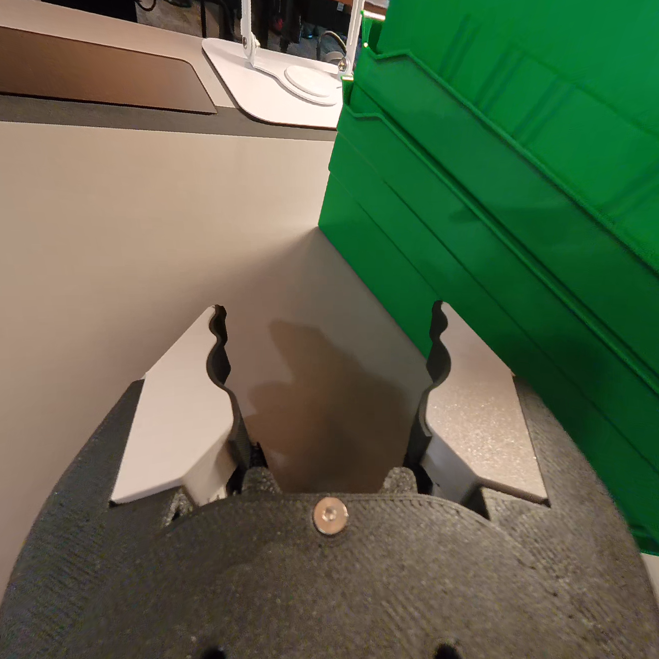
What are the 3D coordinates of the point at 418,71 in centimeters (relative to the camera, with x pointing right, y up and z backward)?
(4.0, 11.5, -12.3)

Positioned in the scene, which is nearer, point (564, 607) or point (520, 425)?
point (564, 607)

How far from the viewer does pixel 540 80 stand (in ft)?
0.324

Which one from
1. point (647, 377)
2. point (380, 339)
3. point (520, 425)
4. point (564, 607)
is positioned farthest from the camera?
point (380, 339)

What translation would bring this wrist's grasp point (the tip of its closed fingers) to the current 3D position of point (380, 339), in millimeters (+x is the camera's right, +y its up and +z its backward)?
(38, -24, -52)

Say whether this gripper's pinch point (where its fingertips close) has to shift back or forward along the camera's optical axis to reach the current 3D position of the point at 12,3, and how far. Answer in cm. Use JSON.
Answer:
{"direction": "forward", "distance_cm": 9.8}

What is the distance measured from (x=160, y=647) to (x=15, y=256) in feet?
0.666

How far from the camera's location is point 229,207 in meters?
0.218

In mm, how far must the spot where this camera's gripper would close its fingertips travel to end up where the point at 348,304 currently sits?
60

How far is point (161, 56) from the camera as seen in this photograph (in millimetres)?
289

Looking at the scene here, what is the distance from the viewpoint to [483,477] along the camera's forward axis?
6.0 centimetres

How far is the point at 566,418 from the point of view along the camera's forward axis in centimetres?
14.2

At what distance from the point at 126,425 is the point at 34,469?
87mm

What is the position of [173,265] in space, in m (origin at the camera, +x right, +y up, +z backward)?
(-0.100, 0.041, -0.178)

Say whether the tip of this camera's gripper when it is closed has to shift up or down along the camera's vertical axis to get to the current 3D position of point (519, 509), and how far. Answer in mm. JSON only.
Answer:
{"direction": "down", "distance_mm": 52}

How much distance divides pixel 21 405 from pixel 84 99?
9.81 inches

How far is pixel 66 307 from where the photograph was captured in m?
0.146

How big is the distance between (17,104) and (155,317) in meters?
0.201

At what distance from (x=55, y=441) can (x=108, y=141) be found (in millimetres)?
218

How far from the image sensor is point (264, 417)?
0.153m

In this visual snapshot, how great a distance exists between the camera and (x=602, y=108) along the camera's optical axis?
0.300 ft

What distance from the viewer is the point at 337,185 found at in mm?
188

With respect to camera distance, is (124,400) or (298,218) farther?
(298,218)

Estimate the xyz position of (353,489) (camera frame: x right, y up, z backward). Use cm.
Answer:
(1.3, -8.6, -14.9)

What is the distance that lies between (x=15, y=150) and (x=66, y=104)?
6.5cm

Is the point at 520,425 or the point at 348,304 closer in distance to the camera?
the point at 520,425

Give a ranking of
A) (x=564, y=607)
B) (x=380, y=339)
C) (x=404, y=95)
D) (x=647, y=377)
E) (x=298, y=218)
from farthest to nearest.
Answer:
(x=298, y=218)
(x=380, y=339)
(x=404, y=95)
(x=647, y=377)
(x=564, y=607)
